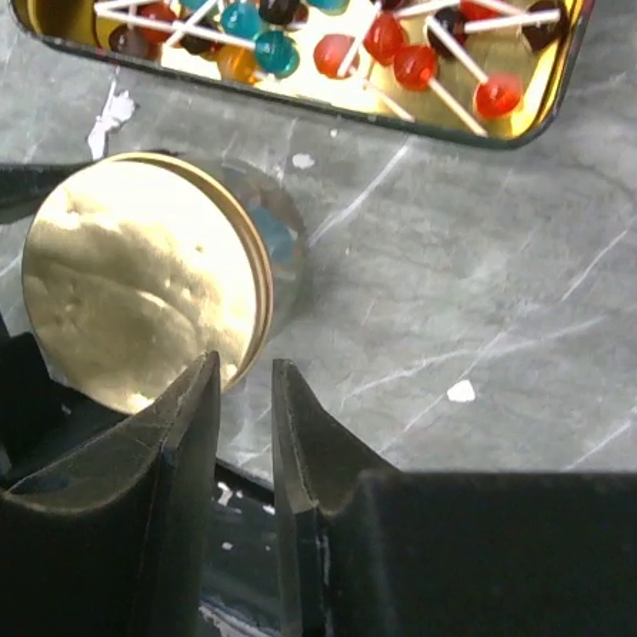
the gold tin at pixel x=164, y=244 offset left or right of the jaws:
25 millimetres left
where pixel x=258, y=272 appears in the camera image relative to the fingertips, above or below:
above
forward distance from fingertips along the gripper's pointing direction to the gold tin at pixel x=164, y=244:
48 millimetres
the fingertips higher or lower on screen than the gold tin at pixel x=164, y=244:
lower
